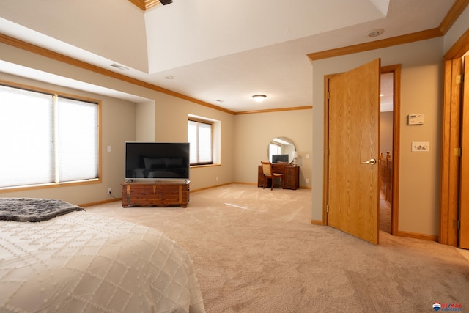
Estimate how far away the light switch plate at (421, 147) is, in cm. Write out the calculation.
Endpoints: (411, 147), (429, 147)
Physical size: about 22.0 cm
Size in pixels = 429 - 411 = 18 px
Focal length: about 230 px
Depth = focal length * physical size / size in pixels = 230 * 22.0 / 18 = 281.1 cm
